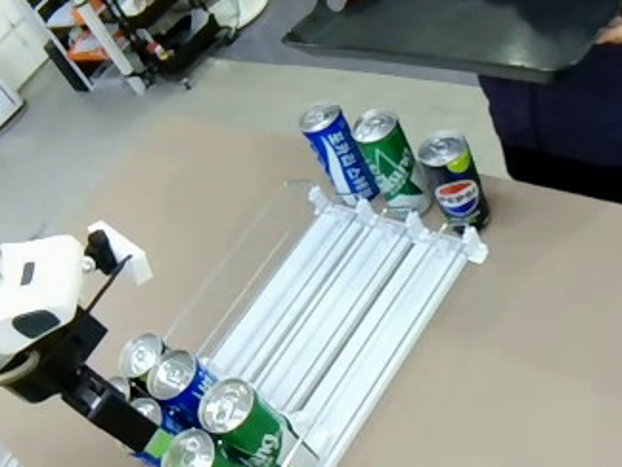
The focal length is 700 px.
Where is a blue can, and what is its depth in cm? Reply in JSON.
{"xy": [326, 129], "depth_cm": 76.0}
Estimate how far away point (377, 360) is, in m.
0.698
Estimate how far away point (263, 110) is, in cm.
257.1
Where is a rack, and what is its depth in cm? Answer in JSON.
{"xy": [318, 330], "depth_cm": 74.7}
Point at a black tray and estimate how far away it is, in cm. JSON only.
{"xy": [496, 4], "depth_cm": 63.7}
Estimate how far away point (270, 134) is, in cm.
100.5
